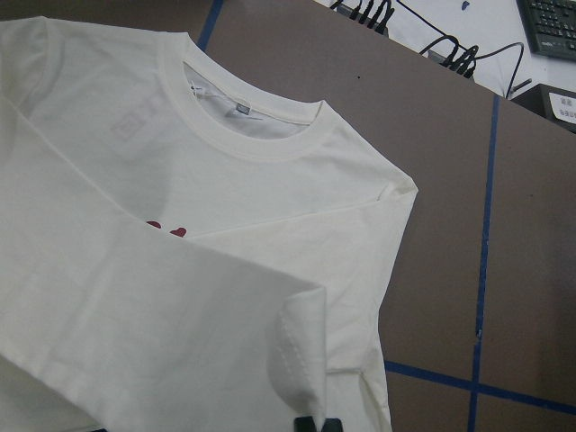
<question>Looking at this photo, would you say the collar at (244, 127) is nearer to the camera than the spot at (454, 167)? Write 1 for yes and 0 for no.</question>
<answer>1</answer>
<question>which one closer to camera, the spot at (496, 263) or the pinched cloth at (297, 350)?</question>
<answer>the pinched cloth at (297, 350)</answer>
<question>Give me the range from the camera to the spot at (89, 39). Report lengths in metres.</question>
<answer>0.40 m</answer>
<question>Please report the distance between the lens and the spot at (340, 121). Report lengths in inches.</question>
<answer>19 in</answer>
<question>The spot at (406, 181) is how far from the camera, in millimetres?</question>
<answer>502 mm</answer>
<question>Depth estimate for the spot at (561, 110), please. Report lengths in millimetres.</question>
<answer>694 mm</answer>
